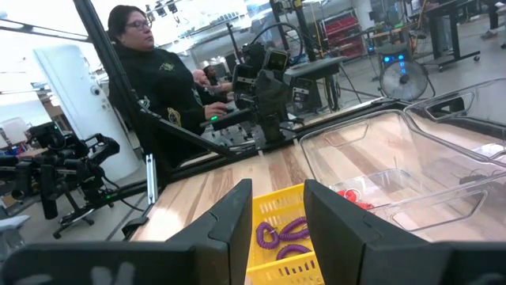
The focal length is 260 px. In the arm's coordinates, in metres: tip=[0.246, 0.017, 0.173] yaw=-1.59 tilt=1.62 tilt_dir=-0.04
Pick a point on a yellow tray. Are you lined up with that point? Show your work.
Yellow tray: pixel (278, 206)
Where the gripper would land if lowered straight down: below the picture
Error right in the picture ~ -0.020 m
Error up in the picture ~ 0.258 m
Picture right, in the arm's axes = (cos(yaw), sin(yaw)) = (cos(-1.59), sin(-1.59)) = (-0.019, -1.000)
Picture up, in the arm's axes = (-sin(yaw), cos(yaw)) = (1.000, -0.019)
Move = error right * picture right + error up * picture up = -0.020 * (-0.019, -1.000) + 0.258 * (1.000, -0.019) = (0.258, 0.015) m
Target = tip + move = (0.246, 0.017) + (0.258, 0.015) = (0.504, 0.032) m
Distance to move = sqrt(0.258**2 + 0.015**2) = 0.258 m
Lined up (within 0.02 m)? 0.258 >= 0.02, so no
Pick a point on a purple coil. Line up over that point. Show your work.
Purple coil: pixel (266, 245)
Where the gripper would land if lowered straight down: below the picture
Error right in the picture ~ -0.048 m
Error up in the picture ~ 0.195 m
Picture right, in the arm's axes = (cos(yaw), sin(yaw)) = (cos(-1.59), sin(-1.59)) = (-0.019, -1.000)
Picture up, in the arm's axes = (-sin(yaw), cos(yaw)) = (1.000, -0.019)
Move = error right * picture right + error up * picture up = -0.048 * (-0.019, -1.000) + 0.195 * (1.000, -0.019) = (0.196, 0.044) m
Target = tip + move = (0.246, 0.017) + (0.196, 0.044) = (0.442, 0.061) m
Distance to move = sqrt(0.196**2 + 0.044**2) = 0.201 m
Lined up before the move (within 0.02 m)? 0.201 >= 0.02, so no
